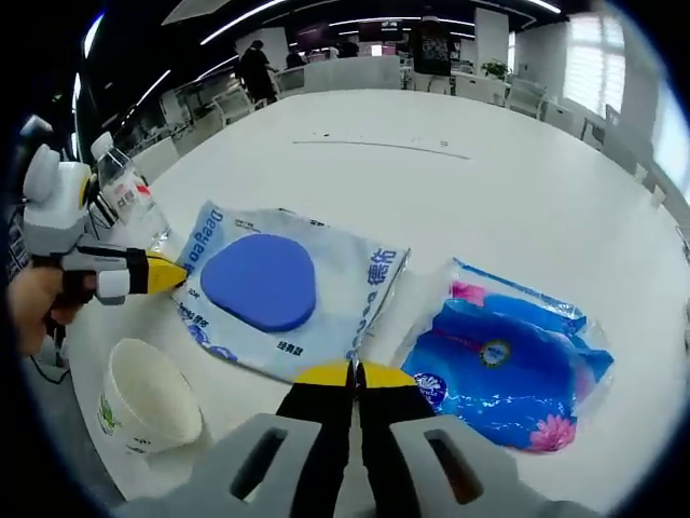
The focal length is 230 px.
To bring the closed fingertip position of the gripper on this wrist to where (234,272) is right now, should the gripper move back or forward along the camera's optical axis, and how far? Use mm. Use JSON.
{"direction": "forward", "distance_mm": 29}

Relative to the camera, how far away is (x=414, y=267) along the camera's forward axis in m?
0.16

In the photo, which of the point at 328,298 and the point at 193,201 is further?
the point at 193,201

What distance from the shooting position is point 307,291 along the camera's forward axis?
13.8 cm

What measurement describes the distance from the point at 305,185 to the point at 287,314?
0.17 meters

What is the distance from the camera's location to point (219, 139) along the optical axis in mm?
493

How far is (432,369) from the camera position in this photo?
0.10m

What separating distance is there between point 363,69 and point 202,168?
814 millimetres

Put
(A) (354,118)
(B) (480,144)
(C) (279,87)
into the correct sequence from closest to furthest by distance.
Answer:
(B) (480,144) < (A) (354,118) < (C) (279,87)

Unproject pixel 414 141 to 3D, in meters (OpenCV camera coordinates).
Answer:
(0.089, -0.182, 0.301)

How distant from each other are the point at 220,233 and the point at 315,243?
104mm

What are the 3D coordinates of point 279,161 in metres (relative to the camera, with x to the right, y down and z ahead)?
(-0.113, -0.150, 0.301)

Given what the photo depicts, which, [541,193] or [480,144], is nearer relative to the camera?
[541,193]

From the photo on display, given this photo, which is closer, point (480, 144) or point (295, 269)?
point (295, 269)

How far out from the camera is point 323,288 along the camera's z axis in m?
0.14

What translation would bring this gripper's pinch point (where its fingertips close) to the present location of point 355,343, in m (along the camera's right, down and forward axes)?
(-0.012, -0.010, -0.008)

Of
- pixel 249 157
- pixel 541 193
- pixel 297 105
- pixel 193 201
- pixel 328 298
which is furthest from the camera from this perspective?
pixel 297 105

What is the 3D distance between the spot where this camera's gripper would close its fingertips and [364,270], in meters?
0.05

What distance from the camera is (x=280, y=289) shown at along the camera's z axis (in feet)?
0.47

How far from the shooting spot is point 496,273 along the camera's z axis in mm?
148

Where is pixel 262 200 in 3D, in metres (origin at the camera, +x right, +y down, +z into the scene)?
(-0.106, -0.071, 0.237)

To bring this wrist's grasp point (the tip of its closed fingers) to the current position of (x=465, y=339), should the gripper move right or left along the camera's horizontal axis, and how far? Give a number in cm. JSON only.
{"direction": "right", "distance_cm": 4.4}

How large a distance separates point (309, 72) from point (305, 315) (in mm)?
1117

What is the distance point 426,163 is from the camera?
0.834 feet

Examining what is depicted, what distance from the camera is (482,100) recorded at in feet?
6.21

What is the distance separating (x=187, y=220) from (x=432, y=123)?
1.472ft

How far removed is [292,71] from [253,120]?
224.6cm
